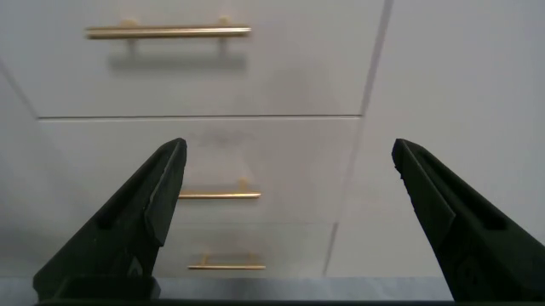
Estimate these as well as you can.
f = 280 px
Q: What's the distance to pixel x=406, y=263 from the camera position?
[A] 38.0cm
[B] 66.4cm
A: B
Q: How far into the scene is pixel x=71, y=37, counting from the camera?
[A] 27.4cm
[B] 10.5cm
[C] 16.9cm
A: A
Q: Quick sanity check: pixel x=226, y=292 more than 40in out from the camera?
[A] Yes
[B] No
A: B
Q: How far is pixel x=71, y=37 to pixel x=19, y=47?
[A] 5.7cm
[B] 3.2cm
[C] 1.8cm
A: A
